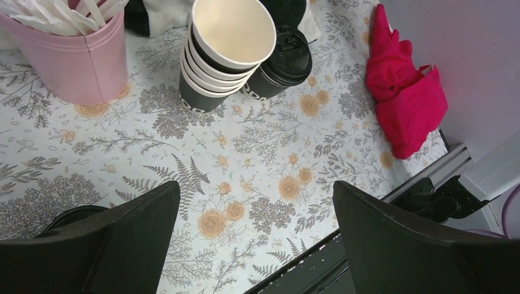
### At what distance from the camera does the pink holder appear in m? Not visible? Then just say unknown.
0.252

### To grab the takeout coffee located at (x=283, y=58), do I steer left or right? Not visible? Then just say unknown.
right

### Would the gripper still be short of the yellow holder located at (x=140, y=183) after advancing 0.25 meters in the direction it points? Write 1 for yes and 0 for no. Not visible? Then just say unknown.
unknown

